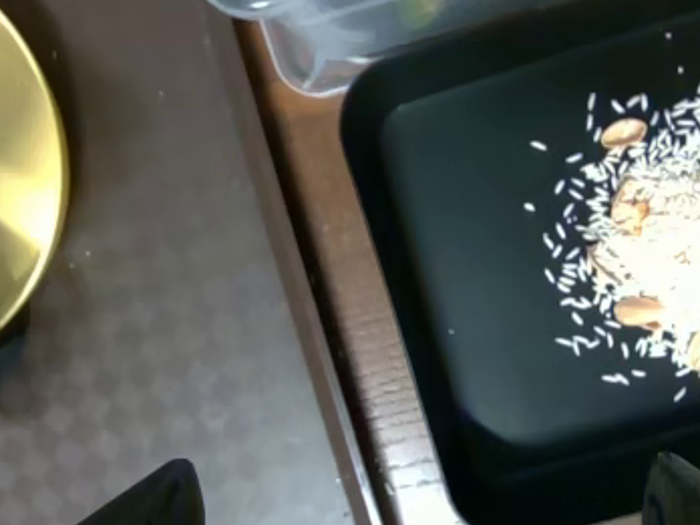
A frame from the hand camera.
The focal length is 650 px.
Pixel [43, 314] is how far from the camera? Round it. About 30 cm.
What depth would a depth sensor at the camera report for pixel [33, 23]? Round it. About 30 cm.
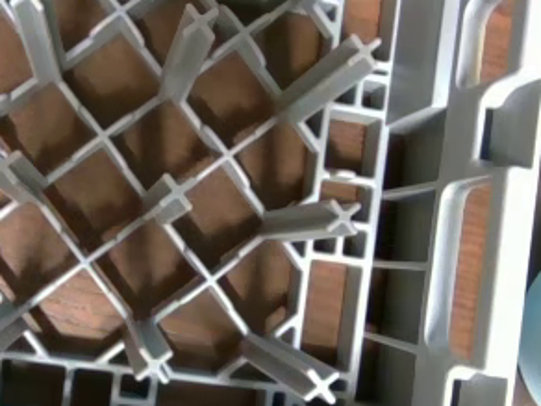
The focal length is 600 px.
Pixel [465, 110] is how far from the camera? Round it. About 23 cm.
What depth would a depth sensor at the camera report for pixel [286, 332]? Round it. About 27 cm.
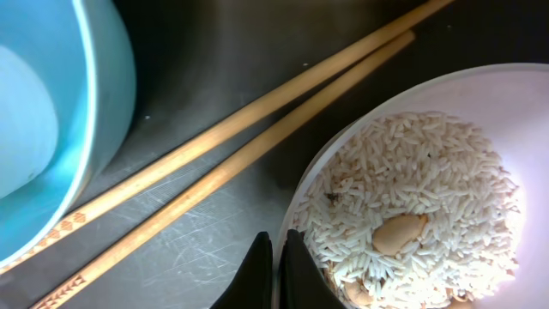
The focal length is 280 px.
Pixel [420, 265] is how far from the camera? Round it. About 12 cm.
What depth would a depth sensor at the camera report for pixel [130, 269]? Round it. About 13 cm.
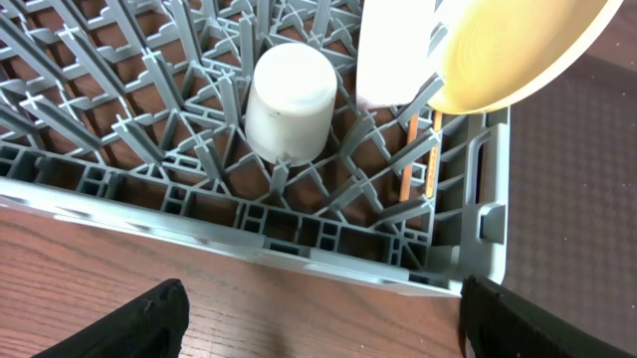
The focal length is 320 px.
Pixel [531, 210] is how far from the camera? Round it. About 34 cm.
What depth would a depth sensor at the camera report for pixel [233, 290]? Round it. About 27 cm.
